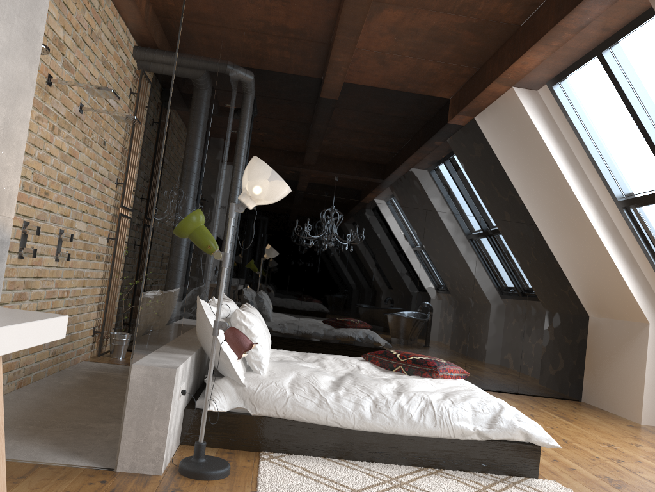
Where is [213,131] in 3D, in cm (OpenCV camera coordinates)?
(-88, -88, 436)

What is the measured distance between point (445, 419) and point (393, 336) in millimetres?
3256

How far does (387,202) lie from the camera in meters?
6.62

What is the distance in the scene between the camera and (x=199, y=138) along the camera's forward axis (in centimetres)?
377

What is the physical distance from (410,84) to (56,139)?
3.91 meters

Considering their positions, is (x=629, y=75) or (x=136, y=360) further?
(x=629, y=75)

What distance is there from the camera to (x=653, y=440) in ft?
16.1

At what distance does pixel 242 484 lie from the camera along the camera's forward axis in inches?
105

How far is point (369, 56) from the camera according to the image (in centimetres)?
584

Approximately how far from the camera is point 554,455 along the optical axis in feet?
13.0

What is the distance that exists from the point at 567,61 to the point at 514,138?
128 centimetres

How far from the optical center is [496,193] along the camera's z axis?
675 cm

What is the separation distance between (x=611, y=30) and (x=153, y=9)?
13.1 ft

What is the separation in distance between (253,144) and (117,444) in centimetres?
415

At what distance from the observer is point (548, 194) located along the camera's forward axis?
615 centimetres

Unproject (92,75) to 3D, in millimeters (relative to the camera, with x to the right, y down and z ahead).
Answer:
(-1910, -1380, 4609)

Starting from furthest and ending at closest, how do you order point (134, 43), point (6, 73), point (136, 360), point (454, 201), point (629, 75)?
1. point (454, 201)
2. point (134, 43)
3. point (629, 75)
4. point (136, 360)
5. point (6, 73)

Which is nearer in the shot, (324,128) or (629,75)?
(629,75)

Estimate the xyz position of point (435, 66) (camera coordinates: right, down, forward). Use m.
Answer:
(1.13, -1.86, 5.89)

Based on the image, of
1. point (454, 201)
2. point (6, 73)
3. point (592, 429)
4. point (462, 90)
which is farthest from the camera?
point (454, 201)

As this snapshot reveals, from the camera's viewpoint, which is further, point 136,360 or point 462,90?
point 462,90

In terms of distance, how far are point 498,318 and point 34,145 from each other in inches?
202

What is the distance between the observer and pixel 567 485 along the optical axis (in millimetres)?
3282
